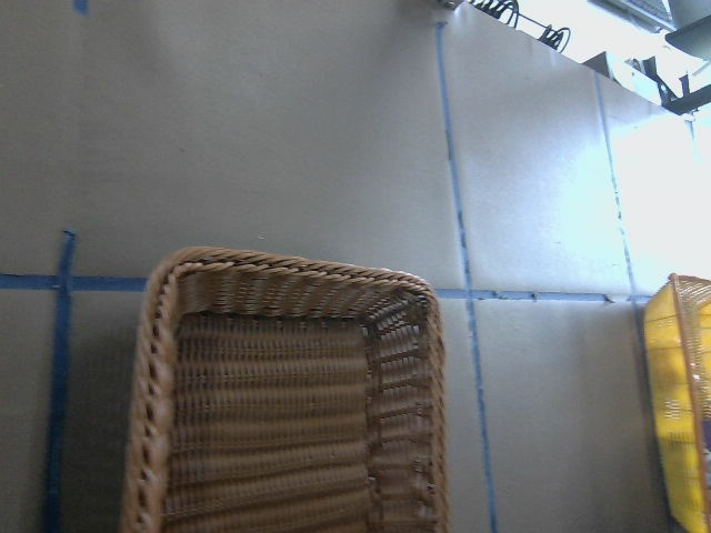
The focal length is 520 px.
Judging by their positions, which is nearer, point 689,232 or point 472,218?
point 472,218

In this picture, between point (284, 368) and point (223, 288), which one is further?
point (284, 368)

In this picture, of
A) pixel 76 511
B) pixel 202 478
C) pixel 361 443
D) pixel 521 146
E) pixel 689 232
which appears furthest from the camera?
pixel 689 232

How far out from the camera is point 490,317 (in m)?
0.59

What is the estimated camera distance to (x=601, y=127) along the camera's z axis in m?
0.87

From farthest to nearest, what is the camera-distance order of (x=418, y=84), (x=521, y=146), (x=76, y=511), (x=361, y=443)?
(x=521, y=146), (x=418, y=84), (x=361, y=443), (x=76, y=511)

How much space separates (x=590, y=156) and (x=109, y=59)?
710mm

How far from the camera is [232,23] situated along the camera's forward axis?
462 millimetres

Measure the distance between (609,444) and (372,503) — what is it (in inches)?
16.54

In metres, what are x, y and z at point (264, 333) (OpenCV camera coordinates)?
(-0.071, 0.050, 0.405)

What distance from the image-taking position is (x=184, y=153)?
1.337 ft

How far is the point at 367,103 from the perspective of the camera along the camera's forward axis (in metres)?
0.54

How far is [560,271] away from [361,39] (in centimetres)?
39.8

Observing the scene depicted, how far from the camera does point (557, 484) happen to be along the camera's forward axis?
60.4 cm

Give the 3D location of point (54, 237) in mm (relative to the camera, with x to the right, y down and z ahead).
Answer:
(-197, -21, 337)

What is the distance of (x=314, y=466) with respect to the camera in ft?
1.34

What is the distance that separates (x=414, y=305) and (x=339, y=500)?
0.17m

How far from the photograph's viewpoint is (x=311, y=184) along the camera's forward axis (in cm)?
47.8

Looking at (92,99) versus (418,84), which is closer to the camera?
(92,99)

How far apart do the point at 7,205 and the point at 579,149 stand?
2.497ft

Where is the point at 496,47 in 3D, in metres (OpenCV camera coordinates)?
(0.195, -0.310, 0.719)

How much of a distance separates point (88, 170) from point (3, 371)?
0.14 metres

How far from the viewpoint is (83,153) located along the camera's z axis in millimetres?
362
